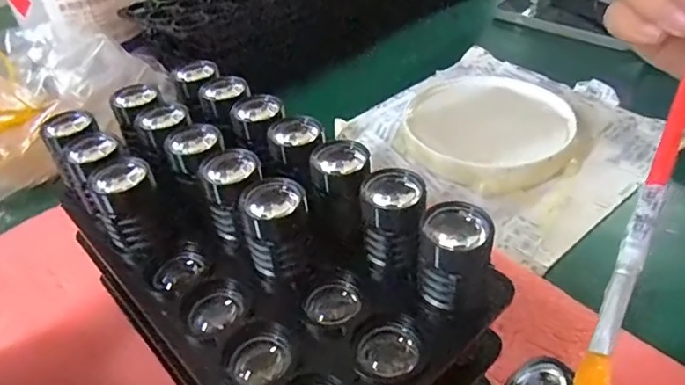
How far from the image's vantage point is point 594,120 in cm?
39.3

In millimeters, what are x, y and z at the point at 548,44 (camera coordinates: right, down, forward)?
(204, -147, 510)

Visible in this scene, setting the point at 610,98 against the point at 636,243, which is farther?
the point at 610,98

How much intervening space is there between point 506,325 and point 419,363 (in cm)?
10.3

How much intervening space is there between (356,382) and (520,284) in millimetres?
137

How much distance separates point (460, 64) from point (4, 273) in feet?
1.261

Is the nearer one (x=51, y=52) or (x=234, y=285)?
(x=234, y=285)

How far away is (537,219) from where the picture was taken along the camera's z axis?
31.8cm

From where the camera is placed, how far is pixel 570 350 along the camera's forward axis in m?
0.237

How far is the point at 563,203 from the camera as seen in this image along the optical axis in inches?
12.87

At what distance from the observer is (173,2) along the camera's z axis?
42.6cm

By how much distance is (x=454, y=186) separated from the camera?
341 mm

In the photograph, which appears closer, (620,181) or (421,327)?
(421,327)

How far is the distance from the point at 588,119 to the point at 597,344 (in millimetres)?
313

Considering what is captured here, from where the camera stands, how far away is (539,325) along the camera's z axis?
24.8 cm

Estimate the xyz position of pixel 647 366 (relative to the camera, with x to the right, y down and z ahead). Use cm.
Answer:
(13.5, 7.7, 22.7)

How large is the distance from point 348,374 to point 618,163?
0.276 meters

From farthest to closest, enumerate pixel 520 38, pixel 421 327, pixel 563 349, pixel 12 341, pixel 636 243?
pixel 520 38, pixel 12 341, pixel 563 349, pixel 421 327, pixel 636 243

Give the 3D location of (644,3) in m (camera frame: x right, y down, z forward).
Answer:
(0.116, -0.073, 0.199)

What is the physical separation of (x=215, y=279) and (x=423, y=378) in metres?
0.084

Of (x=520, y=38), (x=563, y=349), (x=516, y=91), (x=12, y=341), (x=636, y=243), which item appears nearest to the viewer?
(x=636, y=243)

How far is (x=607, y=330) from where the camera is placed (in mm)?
124

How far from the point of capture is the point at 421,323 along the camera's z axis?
173 millimetres
